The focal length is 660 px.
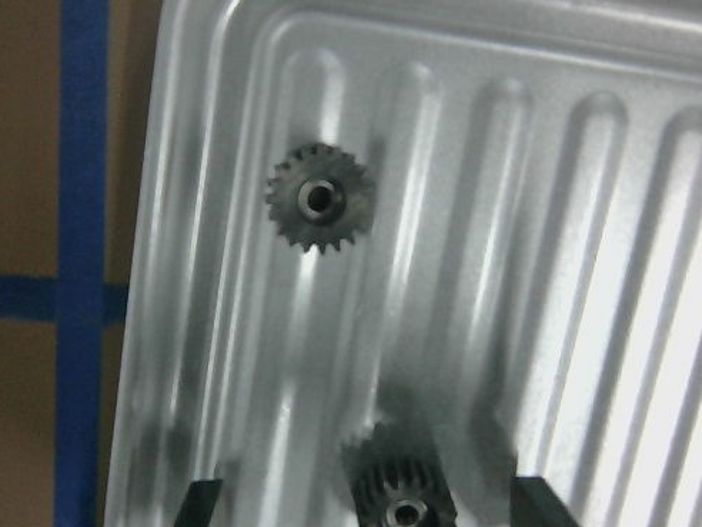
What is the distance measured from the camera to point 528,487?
0.475 ft

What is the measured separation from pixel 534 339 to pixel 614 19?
0.073 metres

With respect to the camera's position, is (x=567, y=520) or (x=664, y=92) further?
(x=664, y=92)

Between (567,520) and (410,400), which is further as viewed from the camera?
(410,400)

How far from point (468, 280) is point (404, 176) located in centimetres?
2.9

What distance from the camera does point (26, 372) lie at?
0.502ft

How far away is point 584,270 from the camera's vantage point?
0.515ft

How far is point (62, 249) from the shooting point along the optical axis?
0.488ft

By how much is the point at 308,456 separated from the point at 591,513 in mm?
73

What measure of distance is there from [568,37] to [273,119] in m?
0.067

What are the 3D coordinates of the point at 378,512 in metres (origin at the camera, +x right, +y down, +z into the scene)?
(0.006, 0.056, 0.151)

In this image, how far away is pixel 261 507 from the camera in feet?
0.529

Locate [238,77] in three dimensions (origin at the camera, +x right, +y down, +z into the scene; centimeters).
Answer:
(-2.4, -4.0, 14.3)

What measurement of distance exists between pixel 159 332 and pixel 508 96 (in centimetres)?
9.5

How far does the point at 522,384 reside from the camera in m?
0.161

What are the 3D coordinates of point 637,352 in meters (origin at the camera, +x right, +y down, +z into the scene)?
(0.068, 0.021, 0.162)

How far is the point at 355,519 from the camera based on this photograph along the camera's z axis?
0.164m

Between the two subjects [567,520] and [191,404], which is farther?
[191,404]

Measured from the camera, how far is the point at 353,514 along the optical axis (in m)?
0.164

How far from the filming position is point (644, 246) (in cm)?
15.7

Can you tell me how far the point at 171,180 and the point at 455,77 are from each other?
66 mm
